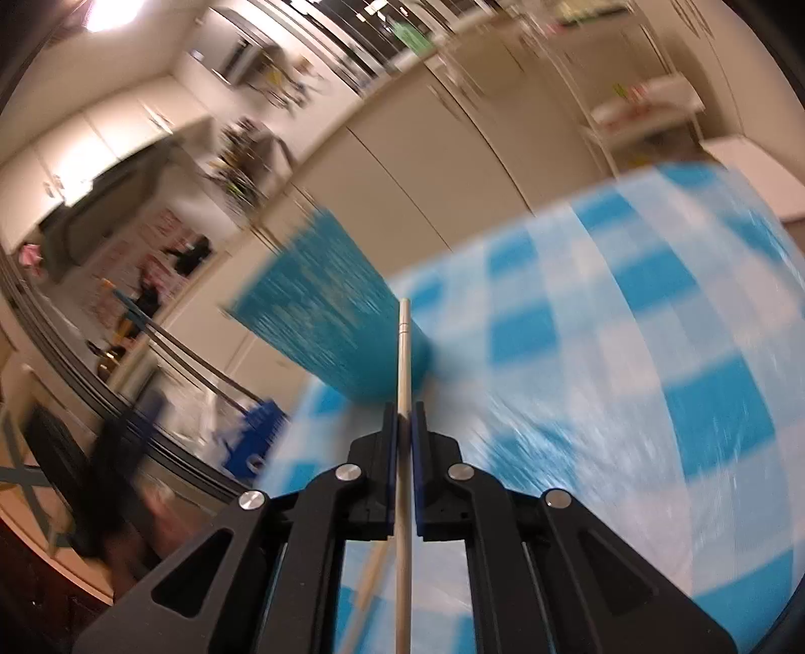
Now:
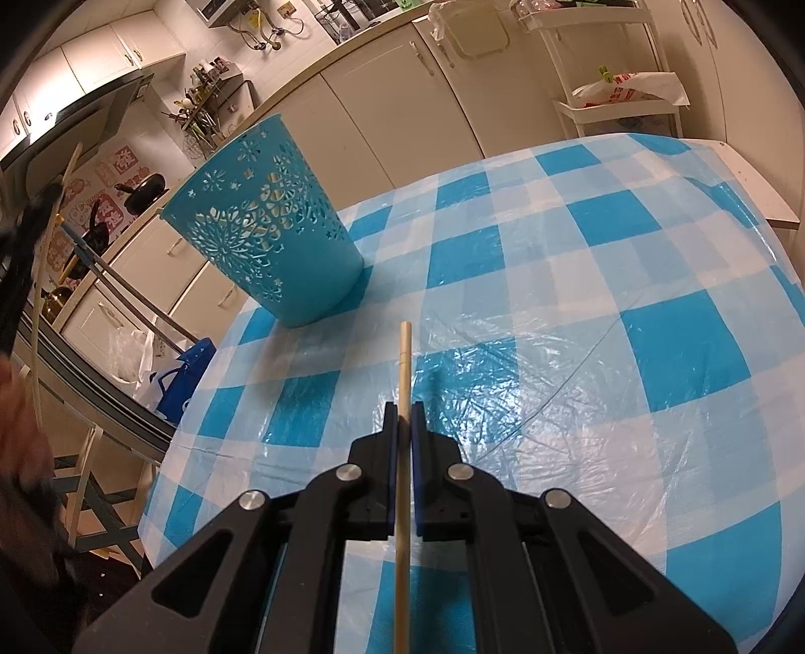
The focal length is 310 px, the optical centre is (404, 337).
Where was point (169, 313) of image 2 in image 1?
[228, 373]
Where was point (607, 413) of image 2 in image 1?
[647, 483]
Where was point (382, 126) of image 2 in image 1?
[419, 177]
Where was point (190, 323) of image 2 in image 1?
[251, 383]
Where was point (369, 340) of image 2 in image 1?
[437, 421]
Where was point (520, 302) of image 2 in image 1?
[573, 381]
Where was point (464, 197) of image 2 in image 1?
[513, 264]
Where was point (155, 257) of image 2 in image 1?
[210, 318]
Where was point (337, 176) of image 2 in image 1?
[383, 231]
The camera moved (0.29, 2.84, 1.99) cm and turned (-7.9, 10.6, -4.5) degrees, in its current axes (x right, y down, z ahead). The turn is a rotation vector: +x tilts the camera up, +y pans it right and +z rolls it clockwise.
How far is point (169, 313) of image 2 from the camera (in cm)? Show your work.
Match in image 1: (228, 373)
Lens distortion: too large to triangulate
Depth ≈ 96.9 cm
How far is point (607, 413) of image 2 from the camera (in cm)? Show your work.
Match in image 1: (647, 483)
Lens distortion: too large to triangulate
Depth ≈ 10.4 cm
